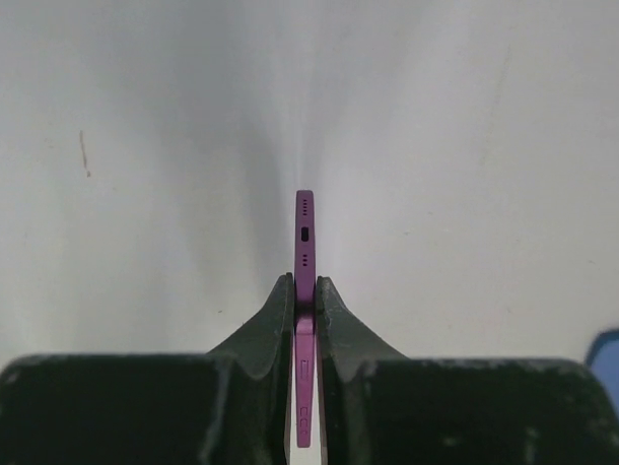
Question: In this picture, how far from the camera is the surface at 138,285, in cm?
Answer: The depth is 25.5 cm.

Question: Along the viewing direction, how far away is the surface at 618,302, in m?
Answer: The camera is 0.248 m from the surface at 618,302.

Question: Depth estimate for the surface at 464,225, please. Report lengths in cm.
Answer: Roughly 22.2 cm from the viewpoint.

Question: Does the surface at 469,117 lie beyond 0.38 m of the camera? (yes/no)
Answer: No

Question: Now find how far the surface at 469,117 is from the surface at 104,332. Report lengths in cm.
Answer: Estimated: 27.2 cm.

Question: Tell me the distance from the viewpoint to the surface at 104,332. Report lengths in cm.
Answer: It's 28.0 cm away.

